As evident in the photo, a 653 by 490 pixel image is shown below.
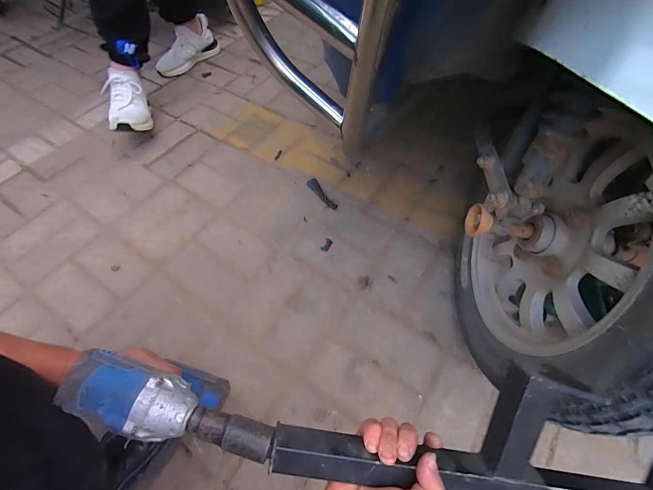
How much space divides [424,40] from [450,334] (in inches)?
19.33

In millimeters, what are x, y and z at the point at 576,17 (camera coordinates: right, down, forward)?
(202, -185, 253)

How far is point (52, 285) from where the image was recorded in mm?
692

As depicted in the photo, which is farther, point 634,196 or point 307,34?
point 307,34

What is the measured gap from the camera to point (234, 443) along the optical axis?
0.291 meters

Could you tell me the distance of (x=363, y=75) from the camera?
1.038 feet

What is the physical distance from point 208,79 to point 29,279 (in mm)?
829

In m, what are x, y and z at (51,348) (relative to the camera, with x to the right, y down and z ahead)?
(-0.316, 0.119, 0.359)

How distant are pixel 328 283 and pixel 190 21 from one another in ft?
3.486

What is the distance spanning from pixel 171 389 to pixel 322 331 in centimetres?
34.0

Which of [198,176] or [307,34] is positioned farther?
[307,34]

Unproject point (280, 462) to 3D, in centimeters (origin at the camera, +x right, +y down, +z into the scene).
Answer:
(-4.2, 19.8, 28.6)

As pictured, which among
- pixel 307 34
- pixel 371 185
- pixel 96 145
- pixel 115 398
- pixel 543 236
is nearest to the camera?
pixel 115 398

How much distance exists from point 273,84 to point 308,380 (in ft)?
3.202

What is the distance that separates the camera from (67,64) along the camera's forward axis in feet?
3.992

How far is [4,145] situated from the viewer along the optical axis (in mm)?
965

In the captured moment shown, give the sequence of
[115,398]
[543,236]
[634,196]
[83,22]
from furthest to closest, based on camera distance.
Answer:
[83,22] → [543,236] → [634,196] → [115,398]

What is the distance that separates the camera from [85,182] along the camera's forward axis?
2.861 ft

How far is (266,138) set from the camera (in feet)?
3.041

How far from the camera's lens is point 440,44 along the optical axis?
446 millimetres

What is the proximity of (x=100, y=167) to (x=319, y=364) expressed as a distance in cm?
84.9

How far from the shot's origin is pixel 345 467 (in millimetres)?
292

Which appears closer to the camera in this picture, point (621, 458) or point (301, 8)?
point (301, 8)
